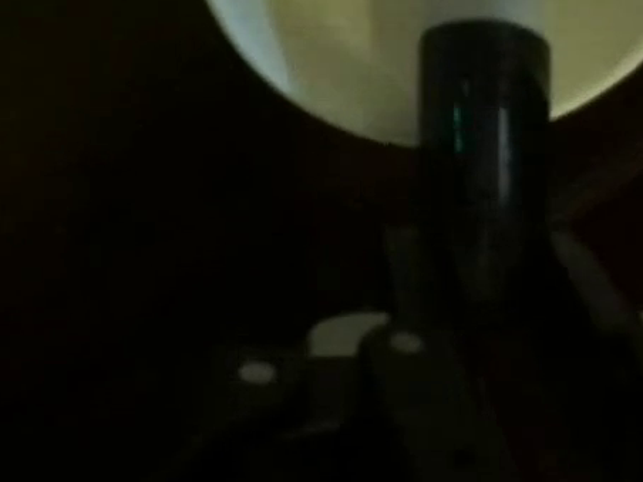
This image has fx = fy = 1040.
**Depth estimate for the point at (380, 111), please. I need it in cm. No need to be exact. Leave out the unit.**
19

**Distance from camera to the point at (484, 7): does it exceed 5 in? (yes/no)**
Yes.

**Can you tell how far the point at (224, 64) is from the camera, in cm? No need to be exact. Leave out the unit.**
30

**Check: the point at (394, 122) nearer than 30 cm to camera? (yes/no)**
Yes.

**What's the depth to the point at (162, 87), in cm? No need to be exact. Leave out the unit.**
30

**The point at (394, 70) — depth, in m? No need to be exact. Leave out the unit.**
0.20

